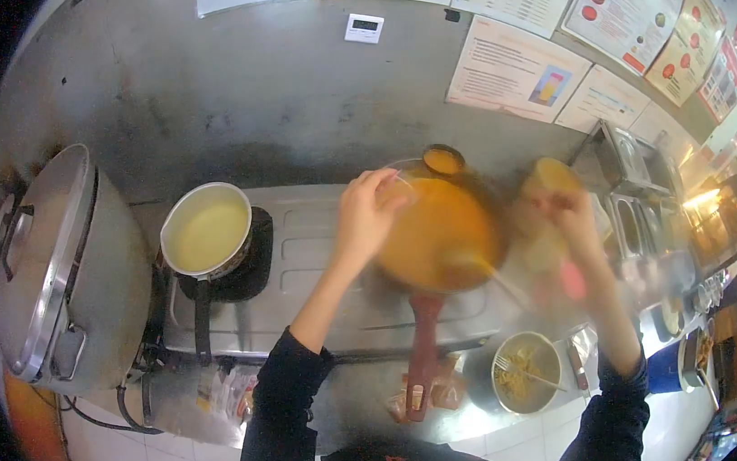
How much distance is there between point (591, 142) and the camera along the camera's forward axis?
0.591 meters

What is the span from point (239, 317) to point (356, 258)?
0.319m

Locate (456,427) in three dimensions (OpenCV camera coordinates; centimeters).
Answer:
(18.8, 44.2, 48.7)

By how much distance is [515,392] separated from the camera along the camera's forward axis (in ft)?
1.624

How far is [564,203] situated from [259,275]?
20.53 inches

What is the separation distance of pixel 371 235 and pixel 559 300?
2.047 ft

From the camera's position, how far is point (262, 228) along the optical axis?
21.94 inches

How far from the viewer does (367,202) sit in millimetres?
309

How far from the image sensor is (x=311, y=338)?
30.3cm

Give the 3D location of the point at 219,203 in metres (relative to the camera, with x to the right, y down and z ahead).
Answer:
(-0.322, -0.060, 0.537)

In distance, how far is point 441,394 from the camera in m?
0.506

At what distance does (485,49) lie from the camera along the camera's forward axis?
41.5 centimetres

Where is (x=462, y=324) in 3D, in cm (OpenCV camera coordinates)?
(18.6, 18.9, 51.3)

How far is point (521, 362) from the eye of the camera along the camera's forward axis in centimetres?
53.2

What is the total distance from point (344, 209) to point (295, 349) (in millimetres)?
181

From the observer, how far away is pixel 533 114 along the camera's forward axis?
0.536m
